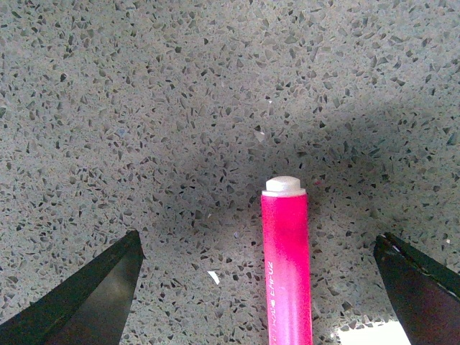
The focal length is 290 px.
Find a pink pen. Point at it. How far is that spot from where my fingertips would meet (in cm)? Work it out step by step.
Where the fingertips would meet: pixel (252, 240), depth ≈ 10.0 cm
Pink pen: pixel (284, 224), depth ≈ 9.2 cm
Ahead = object depth - fingertip depth = 9.2 - 10.0 = -0.8 cm
Right of the fingertips ≈ 1.0 cm
Down from the fingertips ≈ -0.7 cm
Distance = √(ahead² + right² + down²) = √((-0.8)² + 1.0² + (-0.7)²) = 1.5 cm
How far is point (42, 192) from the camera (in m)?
0.119
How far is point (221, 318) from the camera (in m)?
0.113
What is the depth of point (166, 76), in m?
0.110
